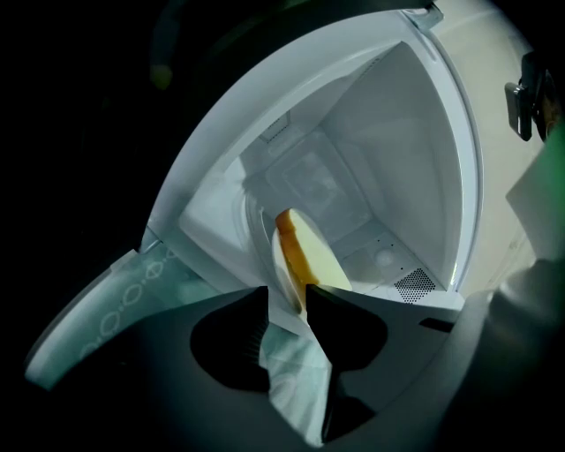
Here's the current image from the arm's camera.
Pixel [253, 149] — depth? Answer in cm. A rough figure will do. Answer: Pixel [253, 149] sits about 18 cm away.
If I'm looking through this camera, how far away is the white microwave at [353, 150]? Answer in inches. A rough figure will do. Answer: It's roughly 9 in from the lens.
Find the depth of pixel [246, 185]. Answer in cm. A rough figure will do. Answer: I'd say 18 cm.
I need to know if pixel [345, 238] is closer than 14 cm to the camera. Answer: No
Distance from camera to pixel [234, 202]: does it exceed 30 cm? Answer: No
